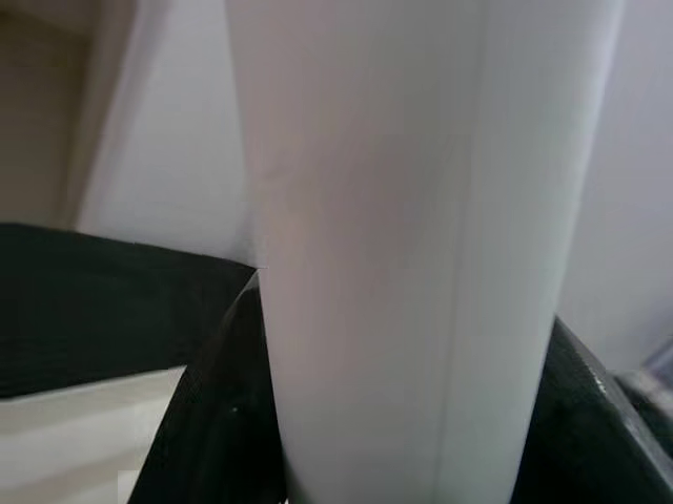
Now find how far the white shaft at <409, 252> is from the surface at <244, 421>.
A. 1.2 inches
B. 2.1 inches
A.
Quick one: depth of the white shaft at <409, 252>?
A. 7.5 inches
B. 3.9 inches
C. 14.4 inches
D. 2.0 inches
D.
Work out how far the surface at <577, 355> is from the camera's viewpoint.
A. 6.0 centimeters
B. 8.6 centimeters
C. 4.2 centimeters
A.
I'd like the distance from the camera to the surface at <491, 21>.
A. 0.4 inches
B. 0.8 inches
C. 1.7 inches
C.
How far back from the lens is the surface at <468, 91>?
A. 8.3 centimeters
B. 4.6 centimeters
B.
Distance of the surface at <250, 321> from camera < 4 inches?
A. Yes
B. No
A.
